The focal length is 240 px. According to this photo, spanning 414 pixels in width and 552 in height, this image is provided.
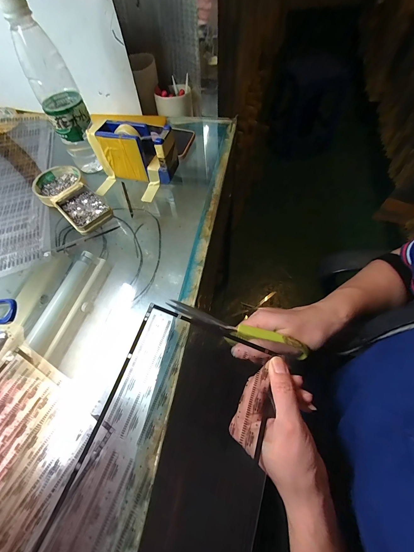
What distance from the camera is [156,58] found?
1.751 feet

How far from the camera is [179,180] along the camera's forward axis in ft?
2.164

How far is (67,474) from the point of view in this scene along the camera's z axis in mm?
224

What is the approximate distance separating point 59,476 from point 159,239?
0.440 metres

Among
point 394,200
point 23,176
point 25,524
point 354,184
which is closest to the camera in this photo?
point 25,524

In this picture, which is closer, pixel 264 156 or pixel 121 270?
pixel 121 270

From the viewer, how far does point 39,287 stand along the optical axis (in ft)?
1.597

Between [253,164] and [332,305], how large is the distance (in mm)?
1417

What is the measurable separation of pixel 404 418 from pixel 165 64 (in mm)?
743

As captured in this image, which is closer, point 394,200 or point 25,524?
point 25,524

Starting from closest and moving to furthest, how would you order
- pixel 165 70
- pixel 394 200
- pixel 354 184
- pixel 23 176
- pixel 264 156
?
pixel 23 176 → pixel 165 70 → pixel 394 200 → pixel 354 184 → pixel 264 156

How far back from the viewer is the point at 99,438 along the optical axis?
0.770ft

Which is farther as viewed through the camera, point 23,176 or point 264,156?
point 264,156

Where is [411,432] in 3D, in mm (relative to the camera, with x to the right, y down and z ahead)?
(146, 111, 181)

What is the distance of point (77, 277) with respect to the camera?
0.458 meters

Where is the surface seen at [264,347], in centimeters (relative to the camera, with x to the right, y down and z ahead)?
(6.0, 7.5, 25.8)

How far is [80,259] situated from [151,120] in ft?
1.152

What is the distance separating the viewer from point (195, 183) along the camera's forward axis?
2.190 feet

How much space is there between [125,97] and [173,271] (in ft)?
1.289

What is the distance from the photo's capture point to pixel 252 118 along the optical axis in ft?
3.592

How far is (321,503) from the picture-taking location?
20.3 cm

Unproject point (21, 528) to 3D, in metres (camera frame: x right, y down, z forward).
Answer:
(-0.161, 0.216, 0.208)

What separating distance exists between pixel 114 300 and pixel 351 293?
42.7 cm
